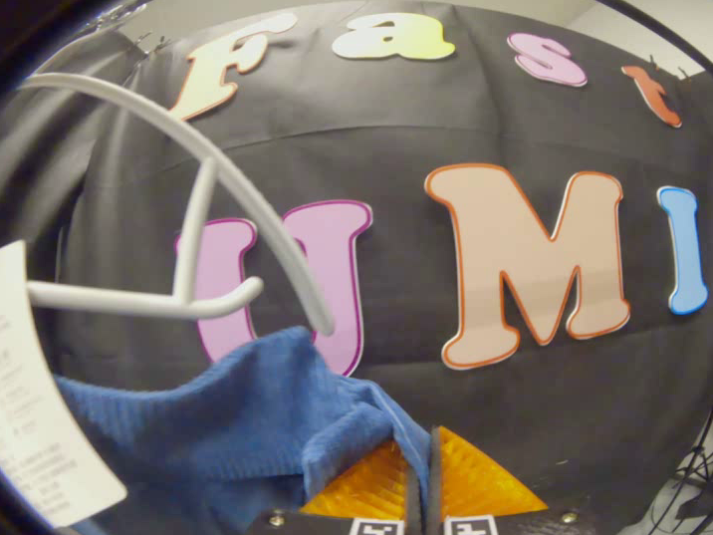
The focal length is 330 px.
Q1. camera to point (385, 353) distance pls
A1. Depth: 381 mm.

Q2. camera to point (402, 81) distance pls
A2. Depth: 456 mm.

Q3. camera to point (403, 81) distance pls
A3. Depth: 456 mm.

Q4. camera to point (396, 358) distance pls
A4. Depth: 379 mm.

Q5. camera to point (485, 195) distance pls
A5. Depth: 384 mm.

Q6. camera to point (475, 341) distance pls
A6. Depth: 371 mm.

